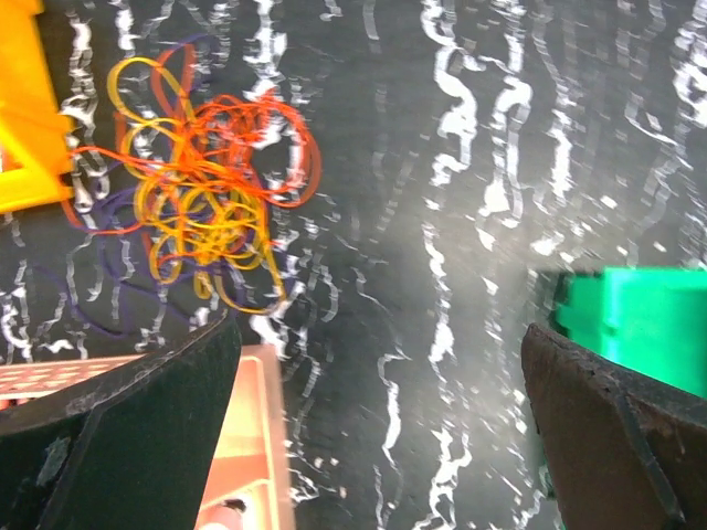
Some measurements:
The image puts the surface at [158, 343] at a depth of 363 mm.
The image puts the surface at [0, 260] at a depth of 374 mm.
The image puts the surface at [567, 481] at a depth of 107 mm.
The image puts the surface at [265, 456] at a depth of 346 mm.
The image puts the surface at [666, 278] at a depth of 248 mm.
